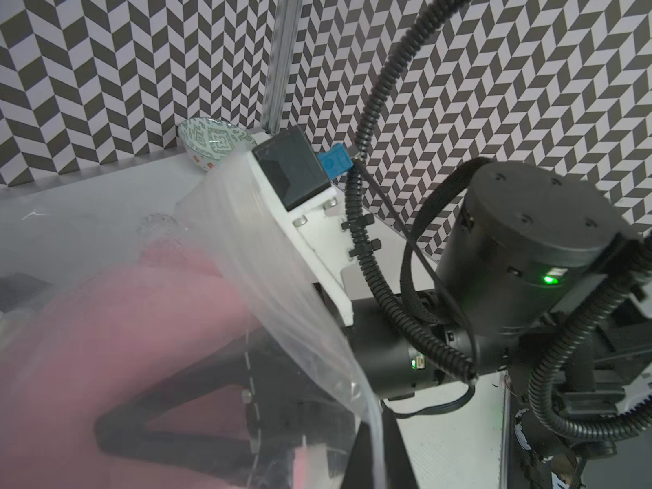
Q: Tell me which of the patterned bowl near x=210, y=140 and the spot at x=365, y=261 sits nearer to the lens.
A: Should be the spot at x=365, y=261.
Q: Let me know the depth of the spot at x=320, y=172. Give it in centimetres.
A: About 13.2 centimetres.
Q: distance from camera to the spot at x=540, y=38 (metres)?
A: The camera is 0.418 metres from the spot at x=540, y=38.
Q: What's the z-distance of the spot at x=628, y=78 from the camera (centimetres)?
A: The spot at x=628, y=78 sits about 37.5 centimetres away.
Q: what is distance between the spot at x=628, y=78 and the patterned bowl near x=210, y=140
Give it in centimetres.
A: It comes to 68.7 centimetres.
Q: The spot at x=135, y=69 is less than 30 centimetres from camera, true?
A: no
